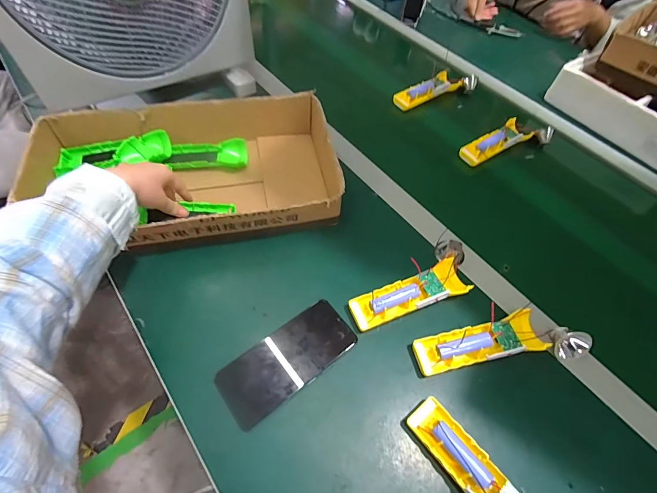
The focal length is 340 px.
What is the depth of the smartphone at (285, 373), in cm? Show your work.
Opposite edges: (227, 407), (341, 317)
True span parallel to the image plane ≈ 17.1 cm
Apparent span = √((341 - 227)² + (407 - 317)²) = 145 px
Distance = focal length × true span / apparent span = 340 × 17.1 / 145 = 40.1 cm
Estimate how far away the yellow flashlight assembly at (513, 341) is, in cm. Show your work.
Opposite edges: (413, 355), (589, 334)
True span parallel to the image plane ≈ 21.9 cm
Apparent span = √((589 - 413)² + (355 - 334)²) = 177 px
Distance = focal length × true span / apparent span = 340 × 21.9 / 177 = 42.1 cm
